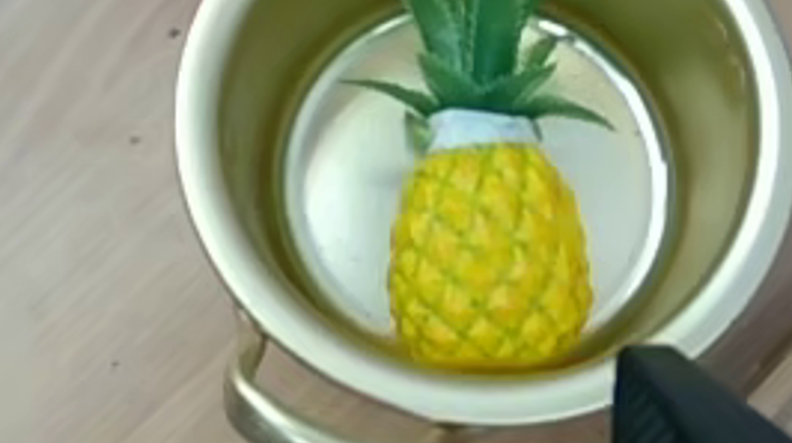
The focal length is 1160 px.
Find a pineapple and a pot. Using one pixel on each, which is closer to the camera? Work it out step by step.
Pineapple: pixel (489, 280), depth ≈ 30.2 cm
Pot: pixel (290, 159), depth ≈ 36.5 cm
Depths: 30.2 < 36.5
Answer: pineapple
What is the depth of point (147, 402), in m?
0.344
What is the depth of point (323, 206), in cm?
36.1
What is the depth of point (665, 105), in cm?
35.9
